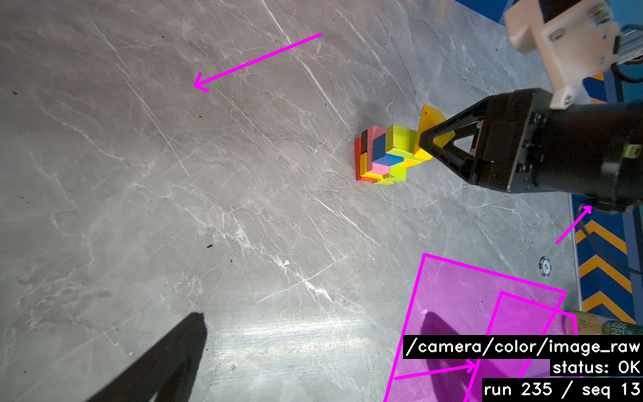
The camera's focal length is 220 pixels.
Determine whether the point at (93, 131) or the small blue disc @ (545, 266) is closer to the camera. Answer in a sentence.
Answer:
The point at (93, 131) sits closer.
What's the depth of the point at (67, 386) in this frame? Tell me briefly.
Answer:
Approximately 21.7 centimeters.
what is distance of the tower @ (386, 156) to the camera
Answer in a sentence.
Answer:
The depth is 28.2 centimeters.
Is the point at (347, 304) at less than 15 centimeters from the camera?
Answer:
no
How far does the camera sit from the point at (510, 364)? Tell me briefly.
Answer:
42.8 centimeters from the camera.
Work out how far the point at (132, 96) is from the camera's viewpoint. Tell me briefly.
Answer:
25.8 centimeters or so.
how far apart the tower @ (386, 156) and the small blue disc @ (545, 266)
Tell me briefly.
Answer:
50.4 centimeters
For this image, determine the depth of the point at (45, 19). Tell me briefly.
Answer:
Looks like 23.7 centimeters.
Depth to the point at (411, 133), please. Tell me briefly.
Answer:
About 27.7 centimeters from the camera.
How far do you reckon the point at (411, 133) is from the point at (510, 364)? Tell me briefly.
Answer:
Estimated: 47.4 centimeters.
